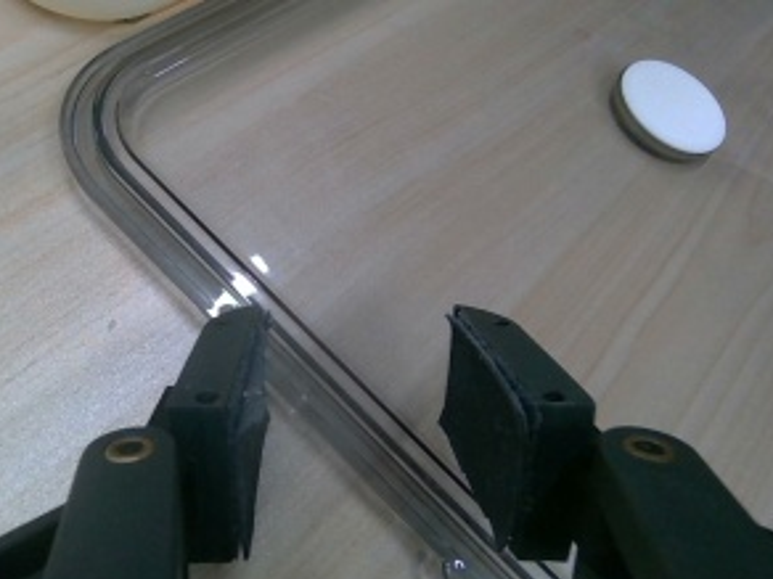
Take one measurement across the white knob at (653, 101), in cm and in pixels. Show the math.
True span ~ 3.6 cm
Edges: (617, 77), (718, 145)
Span in the image = sqrt((718 - 617)**2 + (145 - 77)**2) = 122 px
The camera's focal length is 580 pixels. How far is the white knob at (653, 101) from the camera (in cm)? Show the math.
Distance from the camera = focal length * true span / span in the image = 580 * 3.6 / 122 = 17.1 cm
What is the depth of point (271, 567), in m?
0.10
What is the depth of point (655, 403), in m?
0.14
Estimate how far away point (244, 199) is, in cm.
13.1
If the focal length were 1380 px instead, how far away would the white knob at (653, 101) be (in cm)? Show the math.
Distance from the camera = focal length * true span / span in the image = 1380 * 3.6 / 122 = 40.7 cm
